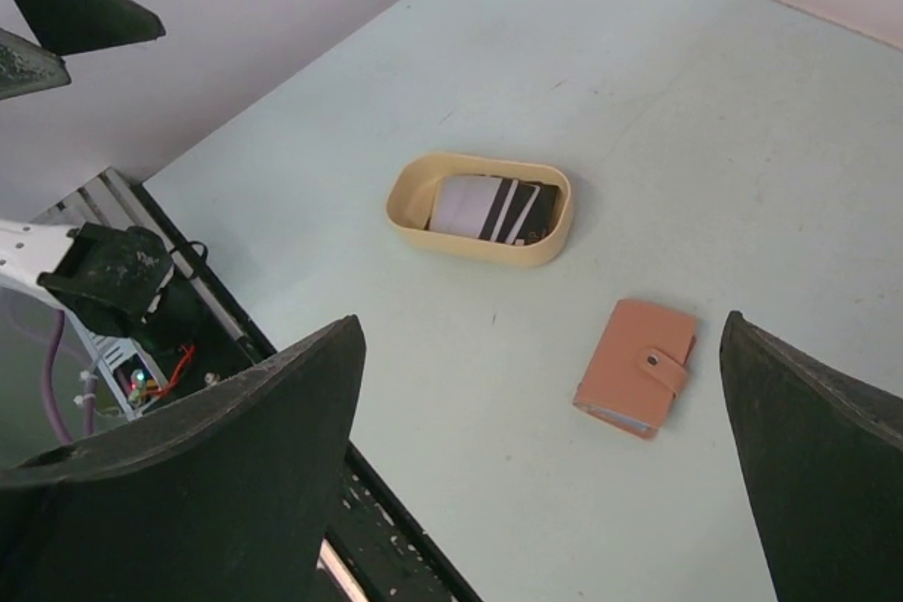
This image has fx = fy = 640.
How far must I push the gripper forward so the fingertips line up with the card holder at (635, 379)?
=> 0.173 m from the fingertips.
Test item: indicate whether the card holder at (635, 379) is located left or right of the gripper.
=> Right, no doubt.
